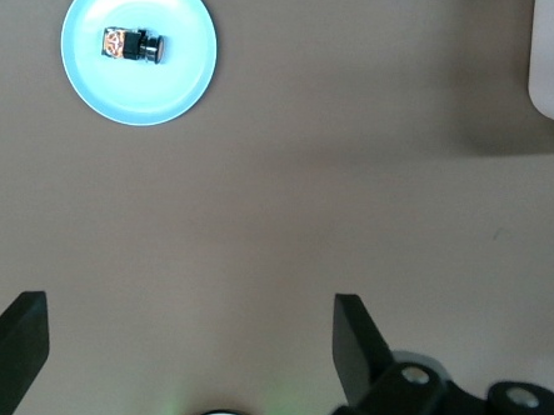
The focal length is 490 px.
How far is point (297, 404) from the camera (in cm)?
70.3
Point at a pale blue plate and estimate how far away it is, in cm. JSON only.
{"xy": [140, 94], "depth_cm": 60.0}
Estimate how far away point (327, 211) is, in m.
0.634
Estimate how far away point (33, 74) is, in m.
0.602
